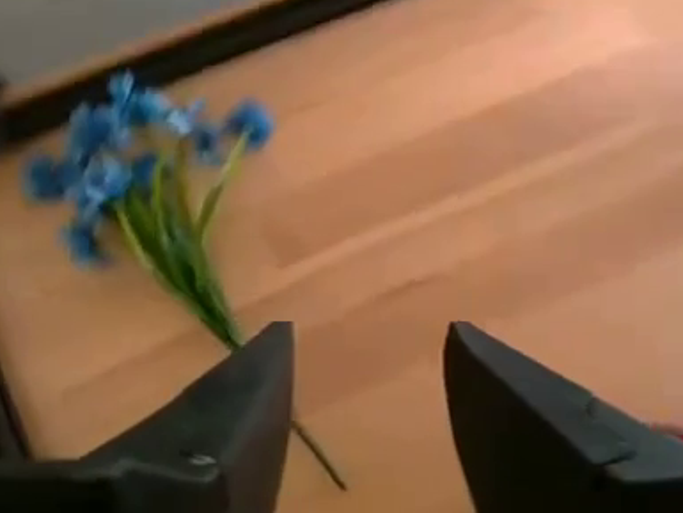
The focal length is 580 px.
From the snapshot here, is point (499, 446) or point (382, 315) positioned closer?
point (499, 446)

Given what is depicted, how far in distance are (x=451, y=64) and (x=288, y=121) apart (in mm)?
125

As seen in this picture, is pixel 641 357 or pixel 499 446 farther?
pixel 641 357

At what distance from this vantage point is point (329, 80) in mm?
405

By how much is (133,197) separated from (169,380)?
122mm

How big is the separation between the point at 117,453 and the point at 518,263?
0.374 metres

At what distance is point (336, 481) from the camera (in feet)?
1.239

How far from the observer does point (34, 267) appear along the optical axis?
37.7 cm

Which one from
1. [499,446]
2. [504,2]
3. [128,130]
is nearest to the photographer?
[499,446]

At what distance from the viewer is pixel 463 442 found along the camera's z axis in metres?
0.097

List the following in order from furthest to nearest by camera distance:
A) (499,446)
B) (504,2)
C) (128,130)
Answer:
(504,2) > (128,130) > (499,446)

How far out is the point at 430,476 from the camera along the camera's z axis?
38.4 centimetres

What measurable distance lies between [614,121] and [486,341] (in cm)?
38.5

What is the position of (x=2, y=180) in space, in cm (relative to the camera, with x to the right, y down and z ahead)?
(-23.1, -5.2, 38.1)

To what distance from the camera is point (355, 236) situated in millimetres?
396

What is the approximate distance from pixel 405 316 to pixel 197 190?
0.166m

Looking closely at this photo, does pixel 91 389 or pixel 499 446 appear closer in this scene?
pixel 499 446

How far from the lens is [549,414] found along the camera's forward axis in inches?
2.77

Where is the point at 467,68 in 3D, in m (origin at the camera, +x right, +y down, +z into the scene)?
(0.090, -0.136, 0.414)

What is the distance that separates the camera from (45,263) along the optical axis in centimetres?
37.7

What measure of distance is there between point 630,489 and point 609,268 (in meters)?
0.389

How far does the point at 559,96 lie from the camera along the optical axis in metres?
0.418

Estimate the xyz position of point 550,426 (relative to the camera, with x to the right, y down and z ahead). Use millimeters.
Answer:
(24, 20, 68)
